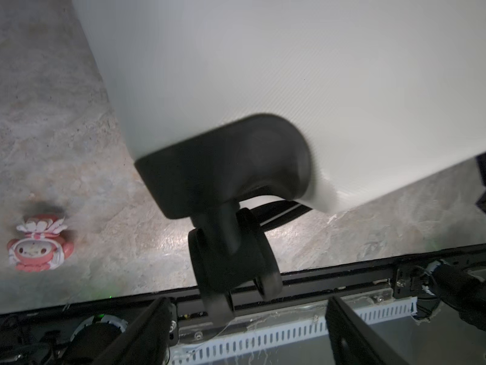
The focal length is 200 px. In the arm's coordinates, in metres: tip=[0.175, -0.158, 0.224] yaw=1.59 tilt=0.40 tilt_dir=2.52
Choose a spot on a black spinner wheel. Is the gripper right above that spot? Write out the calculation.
Black spinner wheel: pixel (231, 268)
Going straight down, the gripper lands at: (244, 287)
Gap right in the image ≈ -0.006 m
Gap up in the image ≈ 0.009 m
Image right, in the arm's axes = (cos(yaw), sin(yaw)) = (cos(1.59), sin(1.59)) = (-0.019, 1.000)
Image up, in the arm's axes = (-sin(yaw), cos(yaw)) = (-1.000, -0.019)
Move = gap right * image right + gap up * image up = -0.006 * (-0.019, 1.000) + 0.009 * (-1.000, -0.019) = (-0.009, -0.006) m
New position = tip + move = (0.175, -0.158) + (-0.009, -0.006) = (0.166, -0.164) m
Distance to move = sqrt((-0.009)^2 + (-0.006)^2) = 0.011 m
Lined up (within 0.02 m)? 0.011 < 0.02, so yes
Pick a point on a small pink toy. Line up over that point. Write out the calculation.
Small pink toy: pixel (37, 249)
Going straight down, the gripper lands at: (244, 287)
Gap right in the image ≈ -0.196 m
Gap up in the image ≈ -0.036 m (measured parallel to the ground, though from here the point appears above the landing spot)
Image right, in the arm's axes = (cos(yaw), sin(yaw)) = (cos(1.59), sin(1.59)) = (-0.019, 1.000)
Image up, in the arm's axes = (-sin(yaw), cos(yaw)) = (-1.000, -0.019)
Move = gap right * image right + gap up * image up = -0.196 * (-0.019, 1.000) + (-0.036) * (-1.000, -0.019) = (0.040, -0.195) m
New position = tip + move = (0.175, -0.158) + (0.040, -0.195) = (0.215, -0.353) m
Distance to move = sqrt(0.040^2 + (-0.195)^2) = 0.199 m
Lined up to begin with (within 0.02 m)? 0.199 >= 0.02, so no
